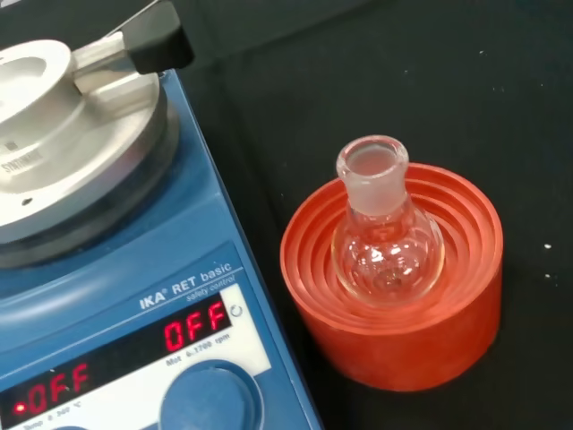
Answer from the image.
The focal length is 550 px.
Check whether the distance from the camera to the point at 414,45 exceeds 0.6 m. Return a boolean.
False
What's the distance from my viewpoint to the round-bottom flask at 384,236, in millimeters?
~222 mm
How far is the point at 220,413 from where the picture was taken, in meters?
~0.202 m
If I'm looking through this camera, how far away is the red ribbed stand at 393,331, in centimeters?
~20.5 cm
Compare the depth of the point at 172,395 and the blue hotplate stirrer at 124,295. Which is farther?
The blue hotplate stirrer at 124,295
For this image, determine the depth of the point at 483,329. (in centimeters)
~22.7 cm
